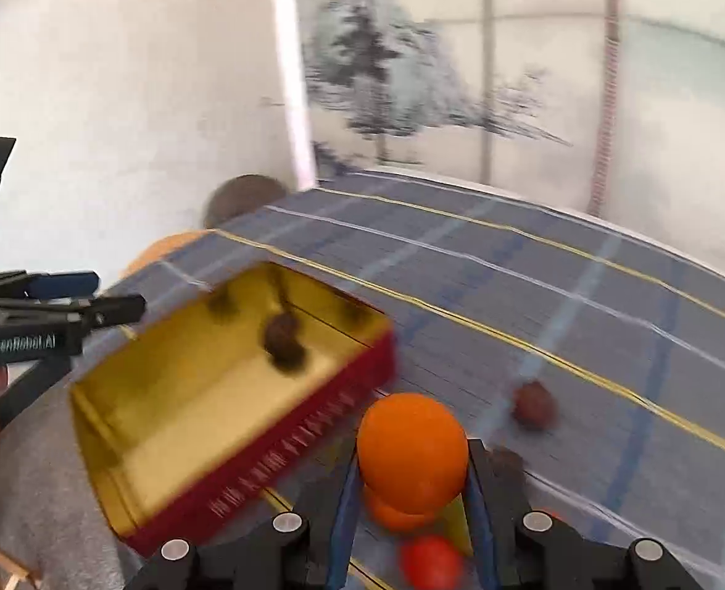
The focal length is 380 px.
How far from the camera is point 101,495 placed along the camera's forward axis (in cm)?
16.7

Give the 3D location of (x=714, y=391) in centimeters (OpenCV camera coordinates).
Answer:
(30.4, 7.1, 21.6)

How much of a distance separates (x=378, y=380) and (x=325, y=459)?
0.239ft

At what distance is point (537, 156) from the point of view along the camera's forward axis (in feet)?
3.142

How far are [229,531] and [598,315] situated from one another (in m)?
0.365

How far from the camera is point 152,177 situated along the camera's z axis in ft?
4.789

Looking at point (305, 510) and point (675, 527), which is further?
point (675, 527)

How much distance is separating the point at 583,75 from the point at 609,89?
0.302ft

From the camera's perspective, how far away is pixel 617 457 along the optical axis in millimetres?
193

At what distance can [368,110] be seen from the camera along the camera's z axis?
1.472 m

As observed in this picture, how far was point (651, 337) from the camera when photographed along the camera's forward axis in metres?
0.285

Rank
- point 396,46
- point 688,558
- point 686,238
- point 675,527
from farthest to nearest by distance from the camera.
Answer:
1. point 396,46
2. point 686,238
3. point 675,527
4. point 688,558

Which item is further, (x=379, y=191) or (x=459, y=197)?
(x=379, y=191)

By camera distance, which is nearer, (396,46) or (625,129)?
(625,129)

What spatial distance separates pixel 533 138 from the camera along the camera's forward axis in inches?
37.35

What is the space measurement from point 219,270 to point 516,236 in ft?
1.301

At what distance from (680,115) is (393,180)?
0.648m

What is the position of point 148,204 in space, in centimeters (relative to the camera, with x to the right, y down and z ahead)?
(-96.8, -43.8, 149.0)

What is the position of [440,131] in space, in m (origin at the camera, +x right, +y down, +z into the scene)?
(0.262, -0.604, 1.275)

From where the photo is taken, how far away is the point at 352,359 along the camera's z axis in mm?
245

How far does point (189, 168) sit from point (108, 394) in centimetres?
156.5

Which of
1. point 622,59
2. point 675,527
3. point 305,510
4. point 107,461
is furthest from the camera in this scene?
point 622,59

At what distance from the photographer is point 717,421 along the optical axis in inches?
7.55
